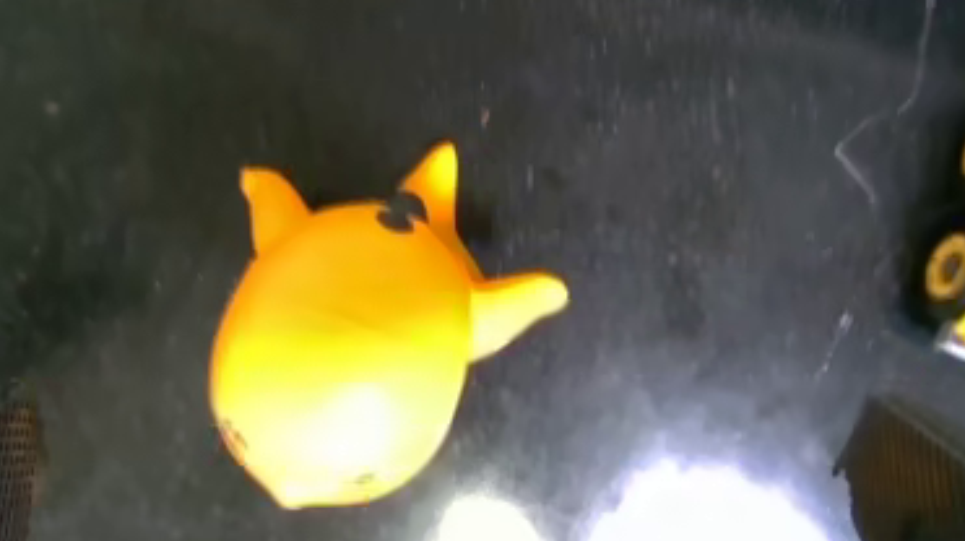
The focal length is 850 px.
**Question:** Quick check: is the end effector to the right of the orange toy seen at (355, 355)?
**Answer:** yep

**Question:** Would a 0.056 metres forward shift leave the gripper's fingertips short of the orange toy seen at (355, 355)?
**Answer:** yep

